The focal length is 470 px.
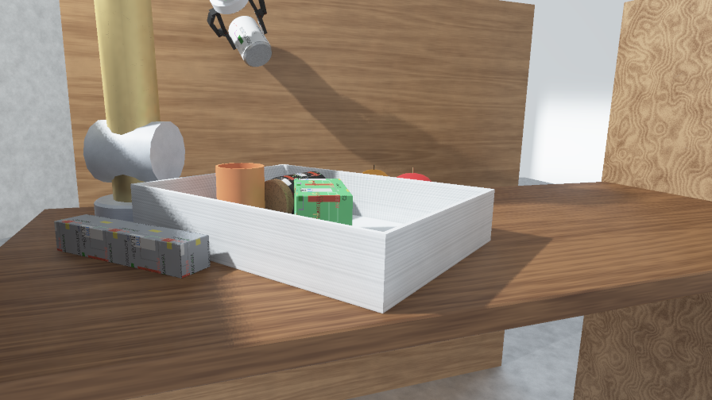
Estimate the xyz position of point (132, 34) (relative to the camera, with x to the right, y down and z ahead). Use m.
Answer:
(-0.315, -0.234, 0.657)

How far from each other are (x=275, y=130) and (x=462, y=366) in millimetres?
1079

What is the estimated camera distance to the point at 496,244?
0.66 meters

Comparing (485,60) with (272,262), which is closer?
(272,262)

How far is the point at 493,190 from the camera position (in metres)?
0.65

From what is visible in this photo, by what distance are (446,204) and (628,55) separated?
2.721 feet

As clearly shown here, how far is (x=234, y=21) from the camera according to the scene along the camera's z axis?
3.710 feet

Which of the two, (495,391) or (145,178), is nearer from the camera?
(145,178)

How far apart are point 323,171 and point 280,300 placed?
393 millimetres

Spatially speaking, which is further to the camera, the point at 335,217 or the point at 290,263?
the point at 335,217

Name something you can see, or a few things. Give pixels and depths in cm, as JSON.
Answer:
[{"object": "can", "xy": [250, 41], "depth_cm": 109.1}, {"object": "box", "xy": [134, 244], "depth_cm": 51.9}]

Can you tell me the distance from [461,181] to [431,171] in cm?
11.8

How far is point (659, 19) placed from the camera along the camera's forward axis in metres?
1.10

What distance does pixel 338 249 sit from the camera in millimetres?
443

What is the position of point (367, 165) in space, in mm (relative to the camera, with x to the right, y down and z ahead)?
(35, -104, 1396)

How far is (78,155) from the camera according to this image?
1119 millimetres

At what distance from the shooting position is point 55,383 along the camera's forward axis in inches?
12.62

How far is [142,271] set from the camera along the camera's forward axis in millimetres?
517
